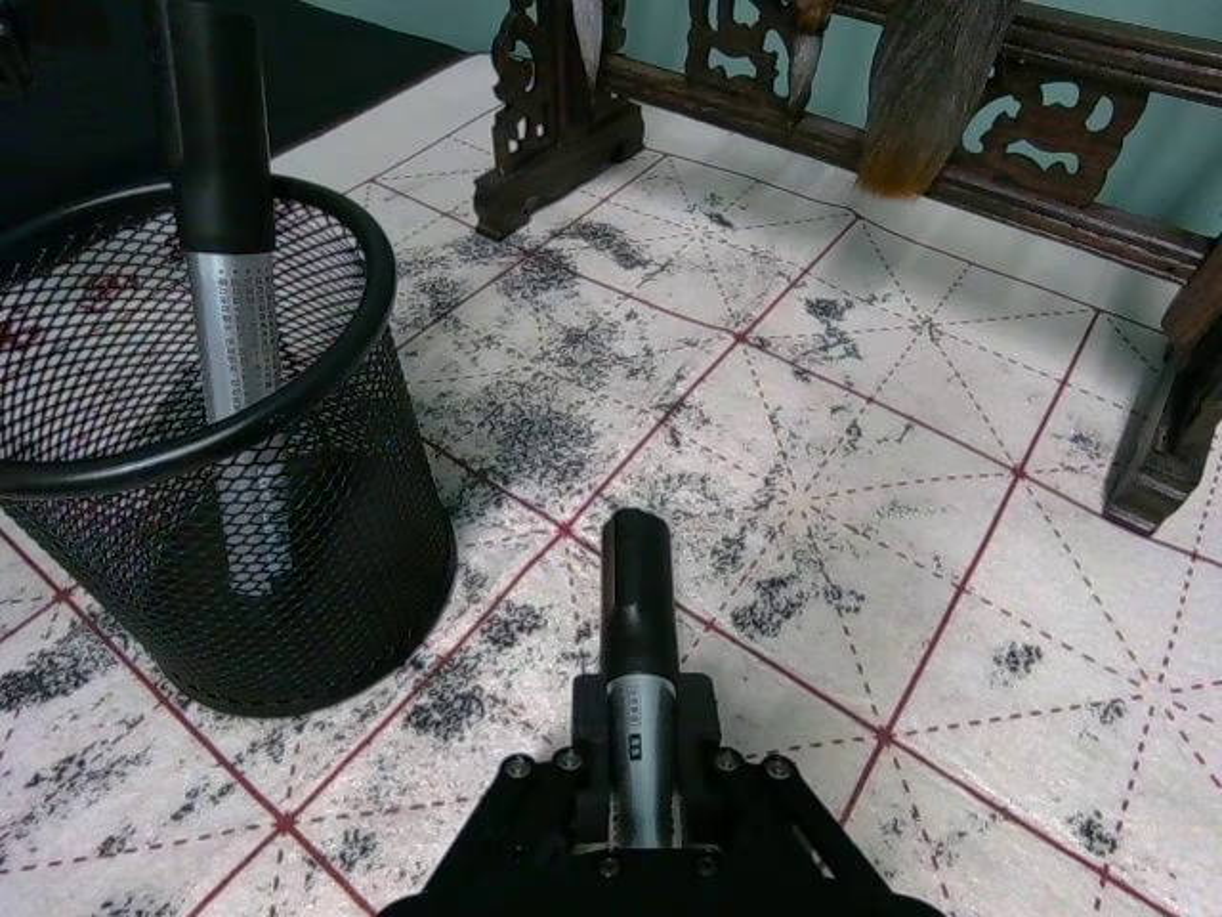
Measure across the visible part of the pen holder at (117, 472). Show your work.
Actual span ≈ 12.6 cm
Opposite edges: (156, 190), (268, 715)
Apparent span = √((268 - 156)² + (715 - 190)²) = 537 px
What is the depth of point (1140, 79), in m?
0.19
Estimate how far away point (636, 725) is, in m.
0.15
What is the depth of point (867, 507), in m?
0.22
